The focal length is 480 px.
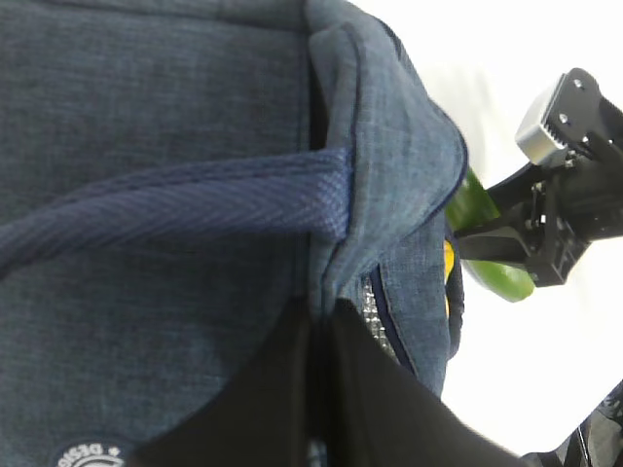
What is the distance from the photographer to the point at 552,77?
48.6 centimetres

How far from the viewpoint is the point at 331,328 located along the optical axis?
0.100 meters

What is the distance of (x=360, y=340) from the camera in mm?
95

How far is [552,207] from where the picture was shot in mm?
314

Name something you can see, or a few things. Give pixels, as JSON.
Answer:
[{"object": "handle", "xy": [175, 210]}]

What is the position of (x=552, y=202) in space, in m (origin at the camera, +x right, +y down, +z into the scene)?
(0.157, -0.010, 0.315)

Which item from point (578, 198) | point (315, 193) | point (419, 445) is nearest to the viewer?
point (419, 445)

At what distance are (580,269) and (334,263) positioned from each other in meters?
0.480

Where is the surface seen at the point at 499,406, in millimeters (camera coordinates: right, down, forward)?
(167, 168, 429)

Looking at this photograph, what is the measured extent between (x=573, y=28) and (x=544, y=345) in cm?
33.1

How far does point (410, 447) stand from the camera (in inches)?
2.37

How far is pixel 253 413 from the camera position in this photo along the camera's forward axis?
0.226 feet

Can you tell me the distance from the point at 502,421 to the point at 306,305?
39.4cm

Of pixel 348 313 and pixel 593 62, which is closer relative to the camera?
pixel 348 313

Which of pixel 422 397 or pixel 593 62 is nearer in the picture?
pixel 422 397

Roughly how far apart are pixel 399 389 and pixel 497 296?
390mm

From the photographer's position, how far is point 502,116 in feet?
1.465

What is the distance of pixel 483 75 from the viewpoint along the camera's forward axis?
1.428 feet
